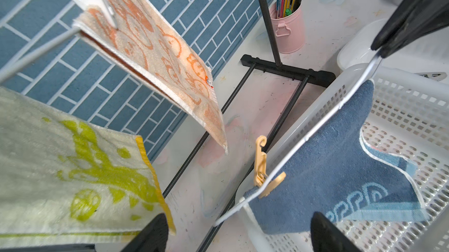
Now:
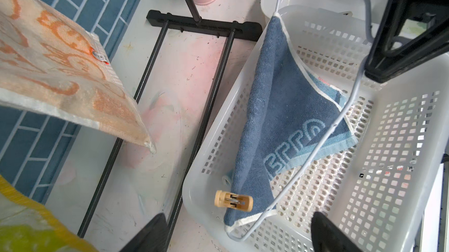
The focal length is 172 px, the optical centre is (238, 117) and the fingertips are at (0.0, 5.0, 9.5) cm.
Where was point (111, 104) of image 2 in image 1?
[212, 114]
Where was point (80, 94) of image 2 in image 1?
[201, 105]
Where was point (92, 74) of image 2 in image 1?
[204, 94]
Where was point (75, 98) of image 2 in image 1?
[198, 107]
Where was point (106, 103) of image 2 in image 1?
[209, 113]
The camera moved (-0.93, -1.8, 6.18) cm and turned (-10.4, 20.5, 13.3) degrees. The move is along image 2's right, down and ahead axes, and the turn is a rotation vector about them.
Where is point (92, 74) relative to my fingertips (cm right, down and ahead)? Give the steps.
Same point in image 1: (204, 94)
Lens distortion: small
With the camera's turn undone = (204, 94) rotated by (10.4, -20.5, -13.3) degrees = (119, 73)
Parallax in x = 119 - 92 = 27 px
Pixels from centre = 119 - 238 = -119 px
Depth = (focal length × move right - pixels from centre × move ahead) / parallax = (172 × (-0.93) - (-119) × 6.18) / 27 = (-159.96 - (-735.42)) / 27 = 575.46 / 27 = 21.3 cm
Right of the camera ≈ -18.1 cm
Down from the camera ≈ -5.0 cm
From the fingertips = (right, down, depth) - fingertips = (-18.1, -5.0, 21.3) - (0.0, 5.0, 9.5) = (-18.1, -10.0, 11.8) cm
Between the fingers? no
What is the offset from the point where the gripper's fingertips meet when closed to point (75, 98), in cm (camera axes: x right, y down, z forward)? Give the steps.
Same point in image 1: (198, 107)
Lens distortion: small
With the camera's turn undone = (198, 107) rotated by (10.4, -20.5, -13.3) degrees = (116, 90)
Parallax in x = 116 - 75 = 41 px
Pixels from centre = 116 - 238 = -122 px
Depth = (focal length × move right - pixels from centre × move ahead) / parallax = (172 × (-0.93) - (-122) × 6.18) / 41 = (-159.96 - (-753.96)) / 41 = 594 / 41 = 14.5 cm
Right of the camera = (x - centre x) × depth / focal length = (75 - 238) × 14.5 / 172 = -13.7 cm
Down from the camera = (y - centre y) × depth / focal length = (98 - 117) × 14.5 / 172 = -1.6 cm
From the fingertips = (right, down, depth) - fingertips = (-13.7, -1.6, 14.5) - (0.0, 5.0, 9.5) = (-13.7, -6.6, 5.0) cm
Between the fingers? no
